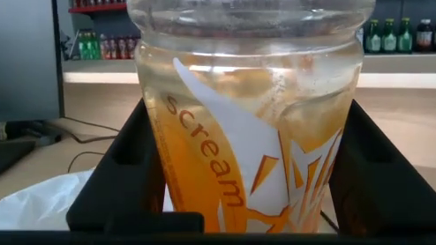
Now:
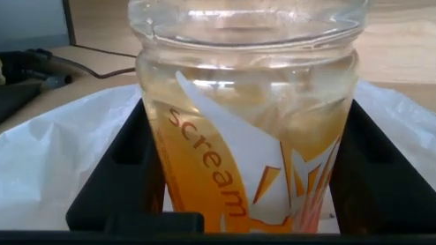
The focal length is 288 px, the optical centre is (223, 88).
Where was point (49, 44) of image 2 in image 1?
[43, 117]
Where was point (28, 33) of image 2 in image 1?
[29, 109]
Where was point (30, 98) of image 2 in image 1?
[24, 153]
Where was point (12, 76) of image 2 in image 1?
[13, 133]
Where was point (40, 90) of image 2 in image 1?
[33, 147]
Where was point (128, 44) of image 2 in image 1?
[108, 112]
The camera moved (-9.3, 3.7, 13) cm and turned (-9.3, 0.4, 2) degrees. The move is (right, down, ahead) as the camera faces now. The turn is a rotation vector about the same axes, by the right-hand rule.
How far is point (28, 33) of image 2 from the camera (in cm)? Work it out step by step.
Match in image 1: (29, 109)
Lens distortion: small
With the camera's turn undone = (29, 109) rotated by (9.3, -0.4, -2) degrees = (26, 69)
Shift in y = 69 − 33 = 36 px
Pixels from centre = 69 − 88 = -19 px
Depth = (focal length × move down − pixels from centre × move ahead) ÷ shift = (288 × 3.7 − (-19) × 13) ÷ 36 = (1065.6 − (-247)) ÷ 36 = 1312.6 ÷ 36 = 36.5 cm
